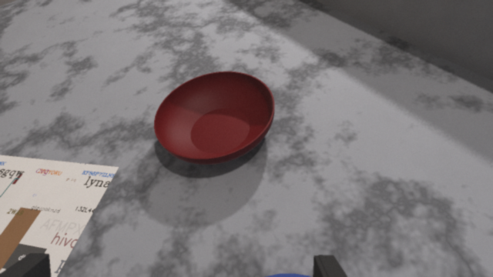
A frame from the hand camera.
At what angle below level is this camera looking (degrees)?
49 deg
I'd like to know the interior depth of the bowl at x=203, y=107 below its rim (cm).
3.0 centimeters
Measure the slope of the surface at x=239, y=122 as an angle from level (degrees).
0 deg
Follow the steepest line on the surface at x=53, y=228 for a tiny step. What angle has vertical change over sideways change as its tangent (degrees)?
0 deg
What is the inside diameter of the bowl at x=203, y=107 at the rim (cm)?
12.0 centimeters
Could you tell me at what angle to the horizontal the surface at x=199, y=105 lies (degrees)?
31 deg
